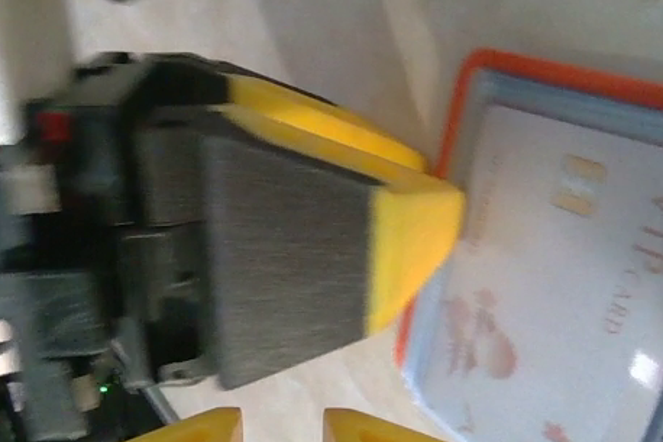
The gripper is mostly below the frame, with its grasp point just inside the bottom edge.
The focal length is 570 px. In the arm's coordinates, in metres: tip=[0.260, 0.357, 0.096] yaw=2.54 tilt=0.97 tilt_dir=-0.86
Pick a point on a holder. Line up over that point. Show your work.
Holder: pixel (476, 70)
Where the gripper would land: (534, 328)
Offset right in the image: about -0.026 m
Offset up in the image: about 0.060 m
Image right, in the arm's axes = (cos(yaw), sin(yaw)) = (cos(2.54), sin(2.54)) = (-0.824, 0.566)
Image up, in the arm's axes = (-sin(yaw), cos(yaw)) = (-0.566, -0.824)
Move = offset right * image right + offset up * image up = -0.026 * (-0.824, 0.566) + 0.060 * (-0.566, -0.824) = (-0.013, -0.064) m
New position = tip + move = (0.260, 0.357) + (-0.013, -0.064) = (0.247, 0.293) m
Distance to move = sqrt((-0.013)^2 + (-0.064)^2) = 0.065 m
Lined up before moving (within 0.02 m)? 0.065 >= 0.02, so no
